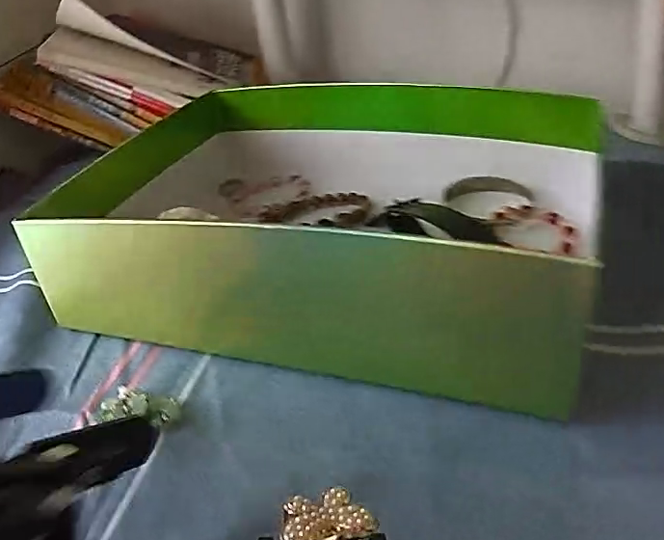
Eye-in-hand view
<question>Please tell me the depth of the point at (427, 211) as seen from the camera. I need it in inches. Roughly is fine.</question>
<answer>12 inches</answer>
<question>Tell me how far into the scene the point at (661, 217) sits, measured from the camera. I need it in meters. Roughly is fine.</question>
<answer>0.34 meters</answer>
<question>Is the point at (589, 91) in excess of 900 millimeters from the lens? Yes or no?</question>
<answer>no</answer>
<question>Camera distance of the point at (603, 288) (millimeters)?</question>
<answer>286 millimeters</answer>
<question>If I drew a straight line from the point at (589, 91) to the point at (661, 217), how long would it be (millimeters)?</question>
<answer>255 millimeters</answer>
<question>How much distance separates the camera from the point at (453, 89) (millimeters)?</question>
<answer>364 millimeters</answer>
